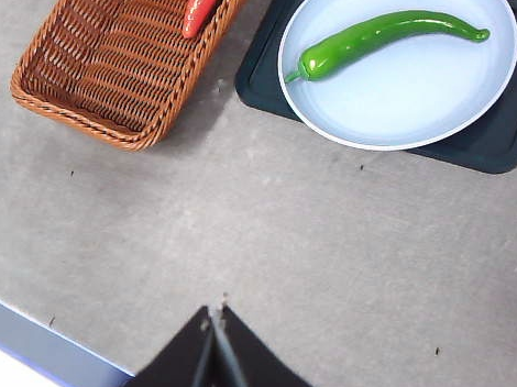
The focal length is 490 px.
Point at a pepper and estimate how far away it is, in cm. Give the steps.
Location: (355, 42)
Opposite edges: (299, 59), (463, 21)
Apparent size = √((463 − 299)² + (59 − 21)²) = 168 px
Physical size ≈ 14.3 cm
Depth = focal length × physical size / apparent size = 490 × 14.3 / 168 = 41.7 cm
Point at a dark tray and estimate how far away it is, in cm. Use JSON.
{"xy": [493, 146], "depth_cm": 41.3}
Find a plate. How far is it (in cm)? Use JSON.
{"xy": [419, 89], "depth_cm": 44.3}
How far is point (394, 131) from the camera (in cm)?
43.9
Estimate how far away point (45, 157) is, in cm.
55.4
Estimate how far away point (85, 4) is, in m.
0.542
